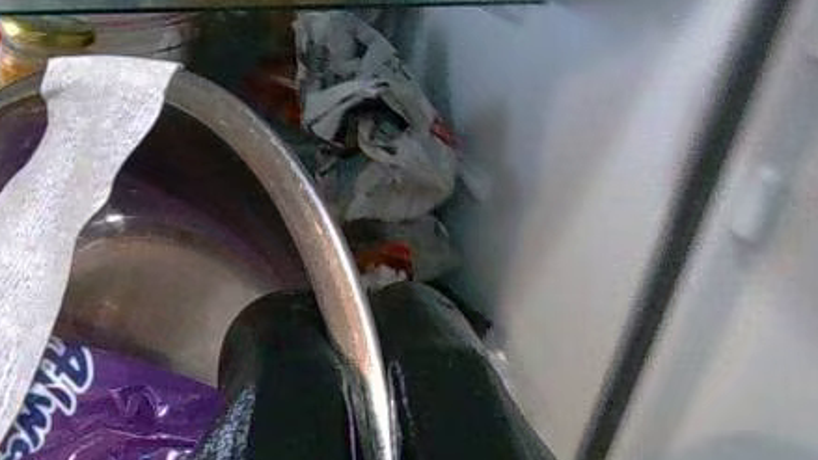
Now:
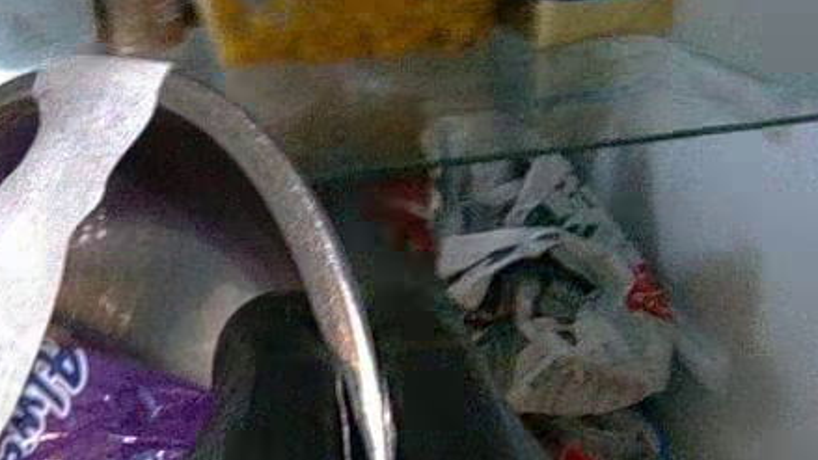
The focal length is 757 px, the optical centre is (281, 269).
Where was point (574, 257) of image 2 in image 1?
[396, 100]
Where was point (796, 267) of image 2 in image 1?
[528, 103]
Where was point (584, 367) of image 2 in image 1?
[402, 174]
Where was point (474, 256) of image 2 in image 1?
[329, 103]
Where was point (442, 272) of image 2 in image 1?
[307, 118]
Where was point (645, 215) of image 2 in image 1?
[443, 87]
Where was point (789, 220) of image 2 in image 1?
[524, 74]
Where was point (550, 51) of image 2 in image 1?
out of view
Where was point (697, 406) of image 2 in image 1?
[472, 213]
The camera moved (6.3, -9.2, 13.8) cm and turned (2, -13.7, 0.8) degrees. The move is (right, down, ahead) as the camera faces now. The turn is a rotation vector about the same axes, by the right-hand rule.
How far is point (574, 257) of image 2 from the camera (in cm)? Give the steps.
In image 1: (396, 100)
Lens distortion: small
With the camera's turn undone = (396, 100) rotated by (-2, 13.7, -0.8) degrees = (588, 114)
Parallax in y = 114 - 257 = -143 px
Pixels from centre = 114 - 269 = -155 px
Depth = (focal length × move down - pixels from centre × move ahead) / parallax = (757 × (-9.2) - (-155) × 13.8) / (-143) = (-6964.4 - (-2139)) / (-143) = -4825.4 / (-143) = 33.7 cm
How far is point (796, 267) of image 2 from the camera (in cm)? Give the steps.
In image 1: (528, 103)
Lens distortion: small
With the camera's turn undone = (528, 103) rotated by (-2, 13.7, -0.8) degrees = (744, 108)
Parallax in y = 108 - 267 = -159 px
Pixels from centre = 108 - 269 = -161 px
Depth = (focal length × move down - pixels from centre × move ahead) / parallax = (757 × (-9.2) - (-161) × 13.8) / (-159) = (-6964.4 - (-2221.8)) / (-159) = -4742.6 / (-159) = 29.8 cm
